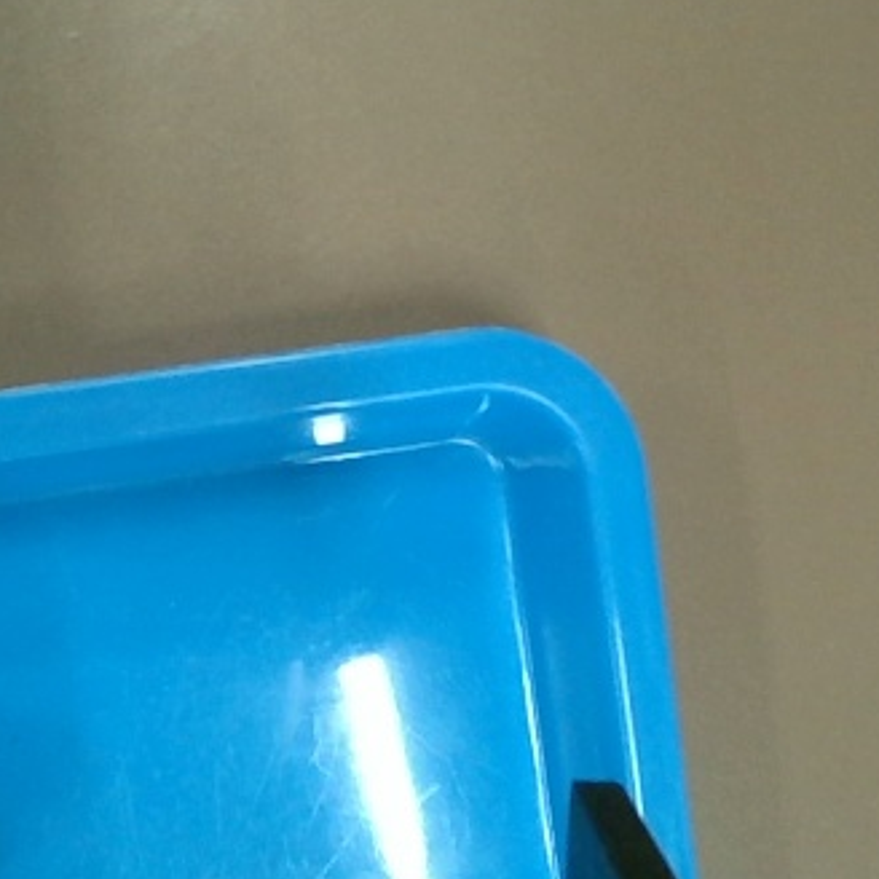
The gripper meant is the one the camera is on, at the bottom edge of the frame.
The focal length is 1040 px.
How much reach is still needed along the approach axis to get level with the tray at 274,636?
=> Approximately 8.6 cm.
